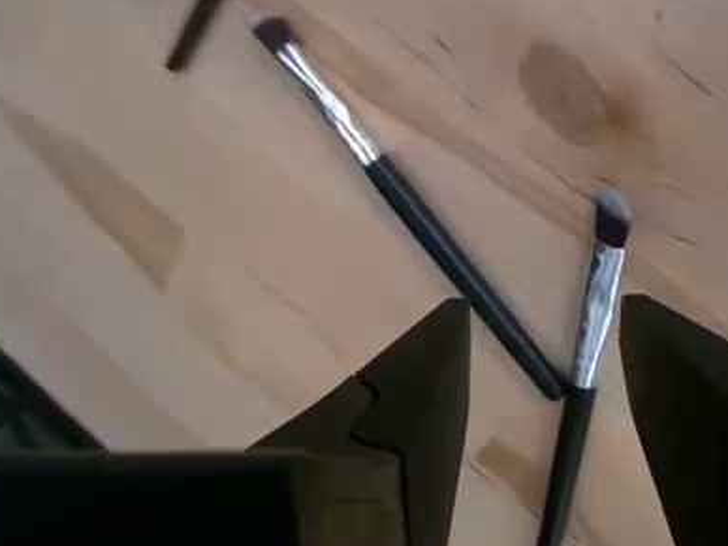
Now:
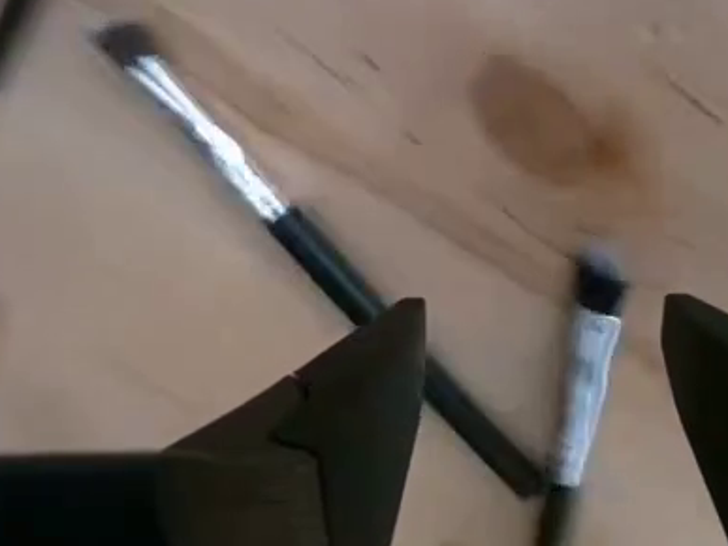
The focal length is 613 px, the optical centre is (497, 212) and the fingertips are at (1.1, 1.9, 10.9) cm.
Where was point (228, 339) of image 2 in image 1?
[335, 261]
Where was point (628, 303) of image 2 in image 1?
[634, 238]
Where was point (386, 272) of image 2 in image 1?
[450, 208]
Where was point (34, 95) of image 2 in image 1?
[213, 74]
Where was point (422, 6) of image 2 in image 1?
[484, 3]
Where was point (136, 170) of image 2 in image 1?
[277, 129]
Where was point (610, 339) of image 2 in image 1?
[616, 269]
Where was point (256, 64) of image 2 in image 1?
[364, 48]
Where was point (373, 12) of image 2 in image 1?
[448, 7]
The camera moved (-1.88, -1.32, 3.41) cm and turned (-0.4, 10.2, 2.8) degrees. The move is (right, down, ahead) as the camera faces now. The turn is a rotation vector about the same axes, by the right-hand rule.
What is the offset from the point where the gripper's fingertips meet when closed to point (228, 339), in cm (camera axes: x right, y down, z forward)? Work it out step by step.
Match in image 1: (335, 261)
Lens distortion: small
With the camera's turn undone = (335, 261) rotated by (0.4, -10.2, -2.8) degrees = (214, 271)
Parallax in y = 271 - 339 = -68 px
Pixels from centre = 271 - 212 = 59 px
Depth = (focal length * move down - pixels from centre * move ahead) / parallax = (613 * (-1.32) - 59 * 3.41) / (-68) = (-809.16 - 201.19) / (-68) = -1010.35 / (-68) = 14.9 cm
Right of the camera = (x - centre x) * depth / focal length = (228 - 497) * 14.9 / 613 = -6.5 cm
Down from the camera = (y - centre y) * depth / focal length = (339 - 212) * 14.9 / 613 = 3.1 cm
From the fingertips = (right, down, depth) - fingertips = (-6.5, 3.1, 14.9) - (1.1, 1.9, 10.9) = (-7.6, 1.2, 4.0) cm
Would the fingertips close on that exact spot? no
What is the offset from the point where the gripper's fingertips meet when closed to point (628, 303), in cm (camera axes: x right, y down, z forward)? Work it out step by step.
Match in image 1: (634, 238)
Lens distortion: small
With the camera's turn undone = (634, 238) rotated by (0.4, -10.2, -2.8) degrees = (524, 229)
Parallax in x = 524 - 628 = -104 px
Pixels from centre = 524 - 497 = 27 px
Depth = (focal length * move right - pixels from centre * move ahead) / parallax = (613 * (-1.88) - 27 * 3.41) / (-104) = (-1152.44 - 92.07) / (-104) = -1244.51 / (-104) = 12.0 cm
Right of the camera = (x - centre x) * depth / focal length = (628 - 497) * 12.0 / 613 = 2.6 cm
Down from the camera = (y - centre y) * depth / focal length = (303 - 212) * 12.0 / 613 = 1.8 cm
From the fingertips = (right, down, depth) - fingertips = (2.6, 1.8, 12.0) - (1.1, 1.9, 10.9) = (1.5, -0.1, 1.1) cm
Would the fingertips close on that exact spot? maybe
